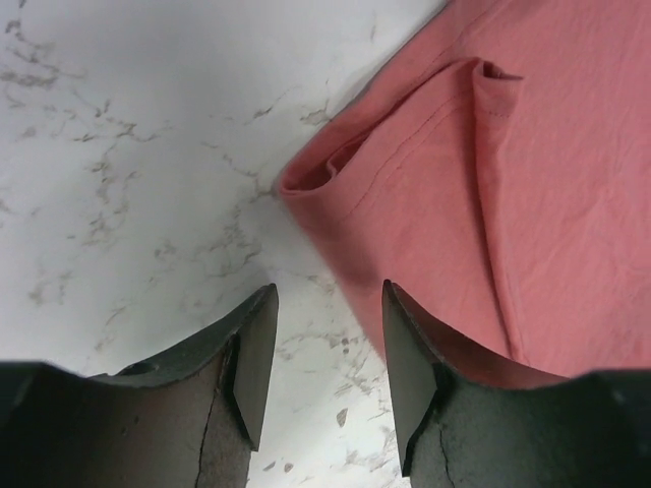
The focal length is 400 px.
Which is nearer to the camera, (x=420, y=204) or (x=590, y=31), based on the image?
(x=420, y=204)

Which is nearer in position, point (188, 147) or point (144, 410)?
point (144, 410)

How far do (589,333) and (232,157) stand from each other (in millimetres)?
388

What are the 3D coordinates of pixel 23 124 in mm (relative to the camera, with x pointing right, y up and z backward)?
(-76, 30, -97)

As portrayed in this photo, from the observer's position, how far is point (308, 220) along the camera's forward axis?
0.148 m

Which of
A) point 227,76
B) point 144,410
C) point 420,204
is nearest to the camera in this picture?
point 144,410

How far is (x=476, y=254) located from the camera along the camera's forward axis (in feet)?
0.742

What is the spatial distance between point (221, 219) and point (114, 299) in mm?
41

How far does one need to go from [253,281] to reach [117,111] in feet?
0.230

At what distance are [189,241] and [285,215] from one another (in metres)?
0.036

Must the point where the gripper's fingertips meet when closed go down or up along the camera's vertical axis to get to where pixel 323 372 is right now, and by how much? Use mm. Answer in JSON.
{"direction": "down", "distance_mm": 39}

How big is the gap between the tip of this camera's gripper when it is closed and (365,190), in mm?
44

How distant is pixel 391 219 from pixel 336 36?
76 millimetres

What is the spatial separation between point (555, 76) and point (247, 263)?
207mm

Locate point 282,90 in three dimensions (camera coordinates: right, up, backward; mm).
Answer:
(-16, 52, -134)

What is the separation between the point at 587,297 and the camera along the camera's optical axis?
1.139 ft

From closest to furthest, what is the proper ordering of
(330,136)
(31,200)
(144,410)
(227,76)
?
(144,410), (31,200), (227,76), (330,136)

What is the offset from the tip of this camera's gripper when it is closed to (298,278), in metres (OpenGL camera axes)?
(-0.011, 0.006, -0.009)

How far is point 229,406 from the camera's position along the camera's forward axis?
0.274ft

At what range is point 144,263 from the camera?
0.123 meters

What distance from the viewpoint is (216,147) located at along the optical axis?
126mm

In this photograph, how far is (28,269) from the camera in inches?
4.16

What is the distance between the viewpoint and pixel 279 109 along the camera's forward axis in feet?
0.442

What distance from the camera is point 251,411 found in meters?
0.106

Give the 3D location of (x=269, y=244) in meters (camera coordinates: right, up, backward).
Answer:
(-0.023, 0.000, -0.147)

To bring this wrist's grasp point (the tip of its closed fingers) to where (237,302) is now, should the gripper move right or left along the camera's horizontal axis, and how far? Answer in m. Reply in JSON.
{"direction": "left", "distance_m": 0.033}

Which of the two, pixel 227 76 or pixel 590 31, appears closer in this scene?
pixel 227 76
